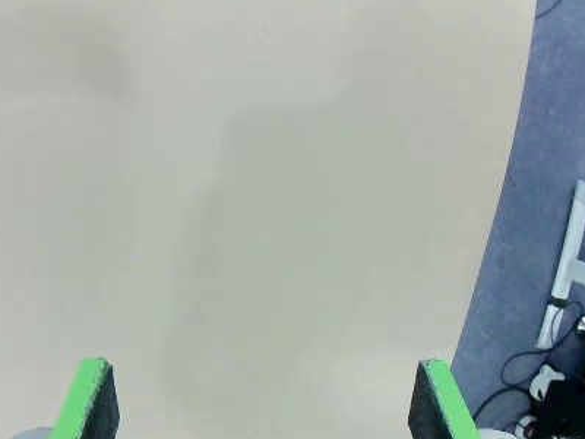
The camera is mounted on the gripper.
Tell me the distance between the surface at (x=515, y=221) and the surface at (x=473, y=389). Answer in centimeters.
52.0 cm
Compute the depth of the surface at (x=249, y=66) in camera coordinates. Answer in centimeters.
32.0 cm
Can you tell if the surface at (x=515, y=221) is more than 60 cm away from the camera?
yes
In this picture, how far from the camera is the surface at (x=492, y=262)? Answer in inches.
56.2 in
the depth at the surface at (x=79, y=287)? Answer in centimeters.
31.2 cm
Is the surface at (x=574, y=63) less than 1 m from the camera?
no
